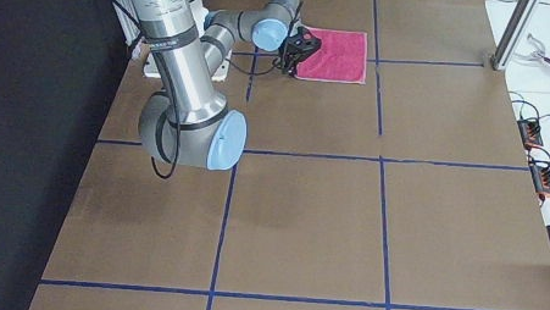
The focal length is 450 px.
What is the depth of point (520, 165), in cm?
122.0
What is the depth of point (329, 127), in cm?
130.5
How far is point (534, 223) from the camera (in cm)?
112.2
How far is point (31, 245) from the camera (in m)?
1.155
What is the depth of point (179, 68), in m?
0.756
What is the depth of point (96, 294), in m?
1.017
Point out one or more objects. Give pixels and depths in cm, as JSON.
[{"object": "long grabber stick tool", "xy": [542, 53], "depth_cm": 161.7}]
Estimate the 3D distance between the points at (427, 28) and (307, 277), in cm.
100.0
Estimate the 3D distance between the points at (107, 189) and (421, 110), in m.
0.909
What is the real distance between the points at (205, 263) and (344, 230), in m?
0.344
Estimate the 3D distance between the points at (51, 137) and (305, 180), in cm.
68.6
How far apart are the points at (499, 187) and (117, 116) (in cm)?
108.3
